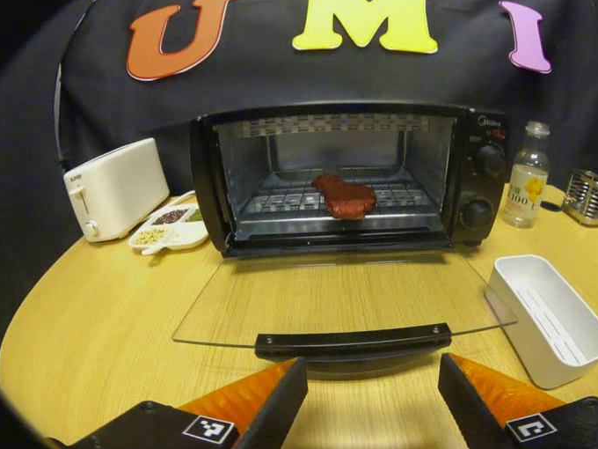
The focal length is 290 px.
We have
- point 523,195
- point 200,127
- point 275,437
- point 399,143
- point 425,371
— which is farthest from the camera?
point 399,143

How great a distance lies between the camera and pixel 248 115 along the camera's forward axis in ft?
0.808

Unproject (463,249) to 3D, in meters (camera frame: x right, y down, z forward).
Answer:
(0.200, 0.033, 0.300)

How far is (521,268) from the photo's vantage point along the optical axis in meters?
0.211

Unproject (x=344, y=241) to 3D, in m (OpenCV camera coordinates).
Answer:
(0.050, 0.022, 0.309)

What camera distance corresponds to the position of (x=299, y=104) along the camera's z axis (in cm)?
23.7

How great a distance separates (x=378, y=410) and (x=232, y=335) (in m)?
0.144

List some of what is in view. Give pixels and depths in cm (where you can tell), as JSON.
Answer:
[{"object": "bottle", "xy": [528, 175], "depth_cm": 28.2}, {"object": "white toaster", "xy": [114, 187]}, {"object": "oven", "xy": [347, 177]}, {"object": "counter", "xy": [79, 334]}, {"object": "white tray", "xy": [550, 318], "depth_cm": 16.5}]

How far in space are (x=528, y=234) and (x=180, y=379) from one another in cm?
46.7

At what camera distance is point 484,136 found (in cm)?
21.7

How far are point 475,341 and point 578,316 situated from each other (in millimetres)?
99

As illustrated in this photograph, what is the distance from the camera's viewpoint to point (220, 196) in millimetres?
294

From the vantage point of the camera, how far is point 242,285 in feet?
0.981

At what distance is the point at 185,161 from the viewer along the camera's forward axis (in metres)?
0.603

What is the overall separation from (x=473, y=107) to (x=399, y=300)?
23.0 cm

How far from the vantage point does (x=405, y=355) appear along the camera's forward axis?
0.159 meters

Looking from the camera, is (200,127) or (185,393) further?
(200,127)
